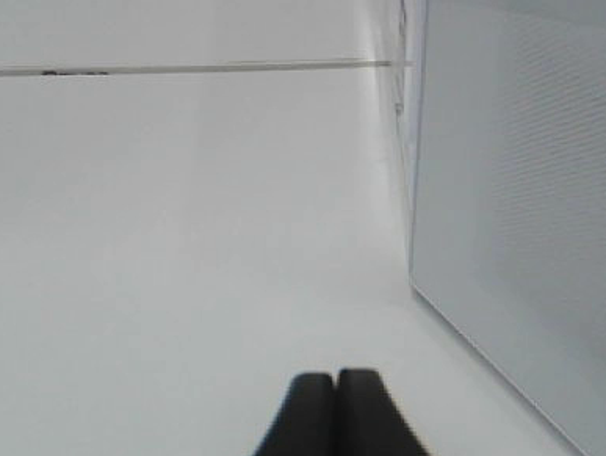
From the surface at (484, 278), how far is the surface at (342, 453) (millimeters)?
278
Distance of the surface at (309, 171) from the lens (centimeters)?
52.2
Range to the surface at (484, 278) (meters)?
0.362
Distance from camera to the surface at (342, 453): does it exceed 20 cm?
No.
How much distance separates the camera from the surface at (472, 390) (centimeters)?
39.3
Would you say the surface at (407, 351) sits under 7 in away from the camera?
No.
